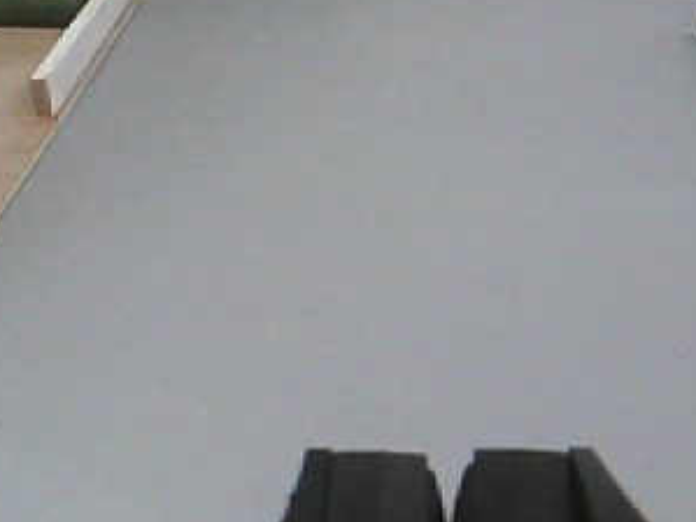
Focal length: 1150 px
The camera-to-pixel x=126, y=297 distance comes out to 1.77 m.
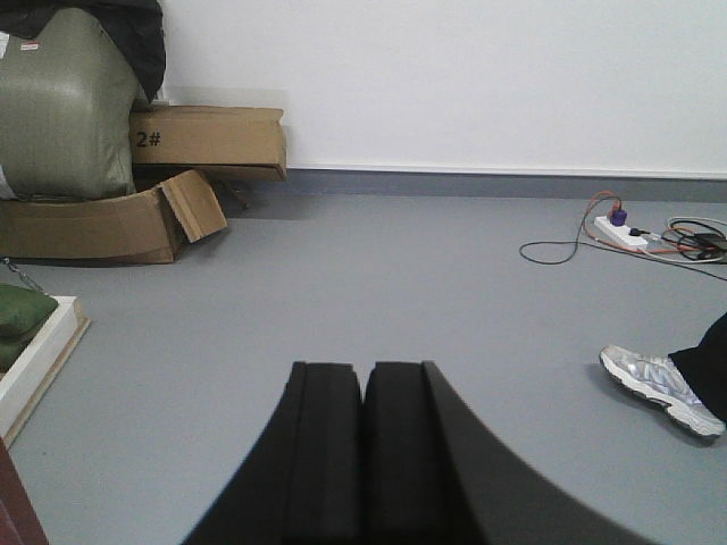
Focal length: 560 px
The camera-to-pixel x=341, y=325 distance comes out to 1.59 m.
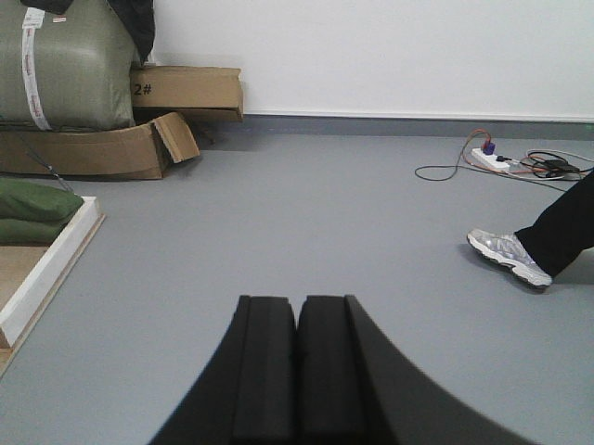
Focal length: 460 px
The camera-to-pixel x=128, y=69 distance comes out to 2.02 m.
